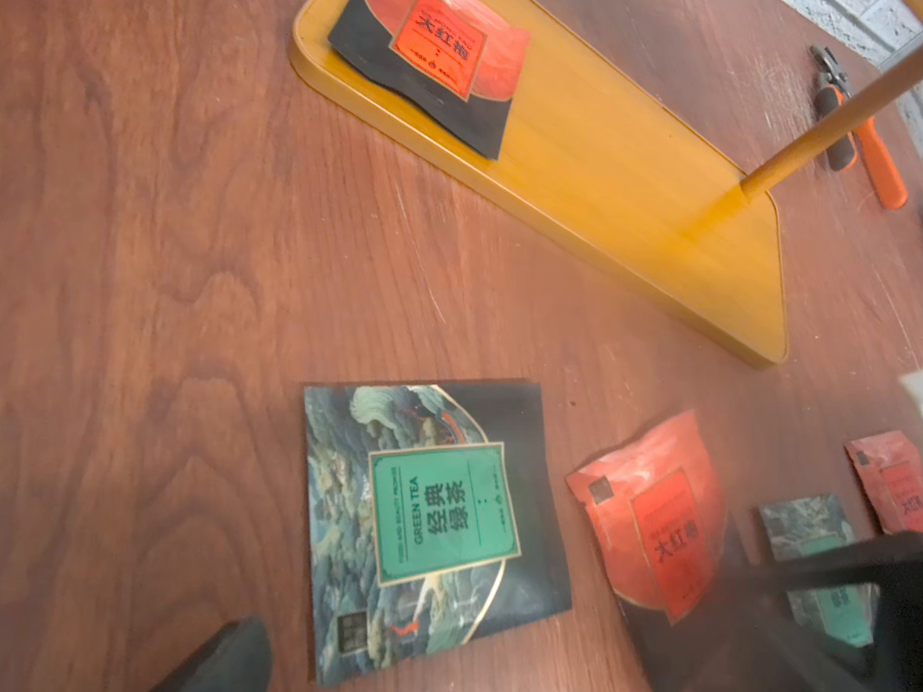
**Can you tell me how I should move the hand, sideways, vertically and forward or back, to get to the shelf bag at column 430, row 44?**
0.033m left, 0.101m up and 0.195m forward to get there.

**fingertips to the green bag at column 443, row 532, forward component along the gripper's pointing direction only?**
The green bag at column 443, row 532 is 0.060m ahead.

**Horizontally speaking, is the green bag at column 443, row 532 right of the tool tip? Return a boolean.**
False

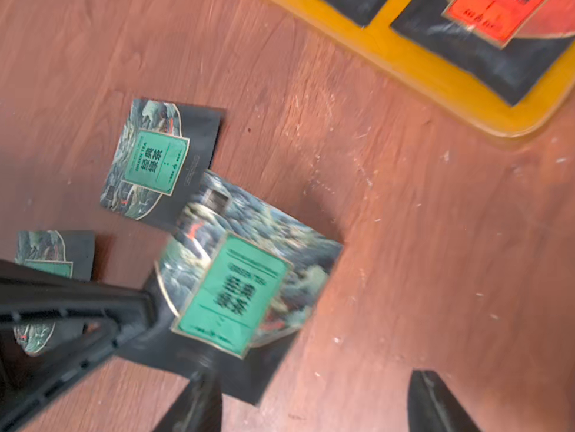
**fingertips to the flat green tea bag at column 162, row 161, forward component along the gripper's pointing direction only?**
The flat green tea bag at column 162, row 161 is 0.181m ahead.

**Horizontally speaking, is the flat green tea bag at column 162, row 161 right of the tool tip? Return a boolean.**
False

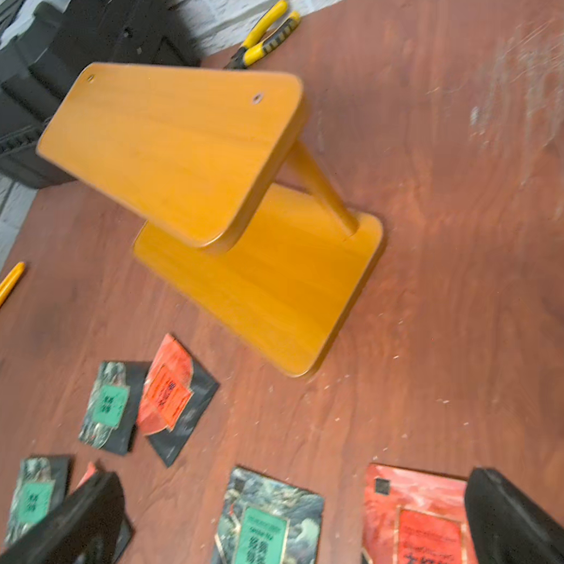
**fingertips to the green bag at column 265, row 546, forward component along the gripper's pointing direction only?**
The green bag at column 265, row 546 is 0.088m ahead.

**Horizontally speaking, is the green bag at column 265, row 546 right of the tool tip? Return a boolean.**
False

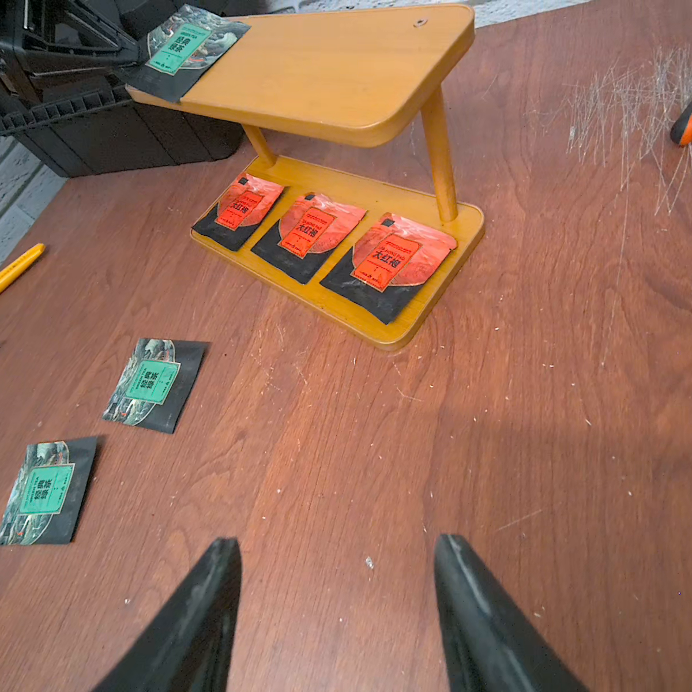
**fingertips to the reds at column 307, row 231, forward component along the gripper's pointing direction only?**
The reds at column 307, row 231 are 0.308m ahead.

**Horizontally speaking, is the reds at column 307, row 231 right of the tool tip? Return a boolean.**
False

